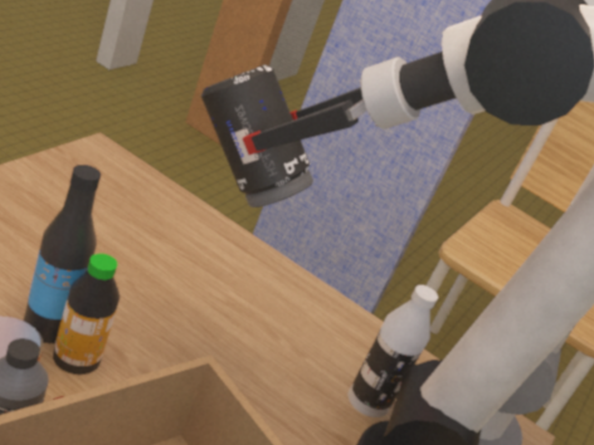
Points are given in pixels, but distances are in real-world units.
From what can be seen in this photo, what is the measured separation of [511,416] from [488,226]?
1.034m

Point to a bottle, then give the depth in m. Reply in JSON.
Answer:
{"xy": [393, 355], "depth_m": 1.078}

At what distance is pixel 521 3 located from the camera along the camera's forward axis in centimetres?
69.1

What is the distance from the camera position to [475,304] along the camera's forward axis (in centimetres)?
265.6

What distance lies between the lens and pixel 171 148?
280.8 cm

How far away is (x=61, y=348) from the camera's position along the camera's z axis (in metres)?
1.017

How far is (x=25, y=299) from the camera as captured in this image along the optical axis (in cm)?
110.5

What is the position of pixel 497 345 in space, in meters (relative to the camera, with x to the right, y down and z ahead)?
(0.211, 0.129, 0.888)

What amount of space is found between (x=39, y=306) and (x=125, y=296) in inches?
6.31

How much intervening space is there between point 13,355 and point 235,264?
1.649 feet

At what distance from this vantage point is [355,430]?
110.3 cm

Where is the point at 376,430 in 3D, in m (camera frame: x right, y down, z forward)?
(0.100, 0.260, 1.065)

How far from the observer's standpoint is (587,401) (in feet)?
7.980

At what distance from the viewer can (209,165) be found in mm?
2804

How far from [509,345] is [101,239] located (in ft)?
2.075
